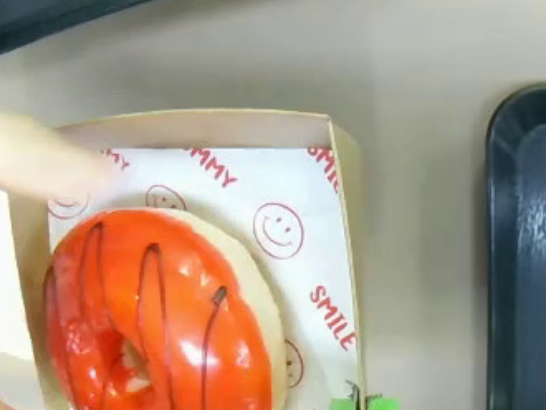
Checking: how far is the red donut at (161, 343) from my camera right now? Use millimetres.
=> 153 millimetres
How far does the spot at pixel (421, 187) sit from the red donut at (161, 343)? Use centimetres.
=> 21.5 centimetres
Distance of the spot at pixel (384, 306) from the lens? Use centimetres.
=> 34.2 centimetres
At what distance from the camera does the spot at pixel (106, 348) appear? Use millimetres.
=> 168 millimetres
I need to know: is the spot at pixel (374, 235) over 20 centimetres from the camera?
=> Yes
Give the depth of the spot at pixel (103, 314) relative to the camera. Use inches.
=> 6.5 inches
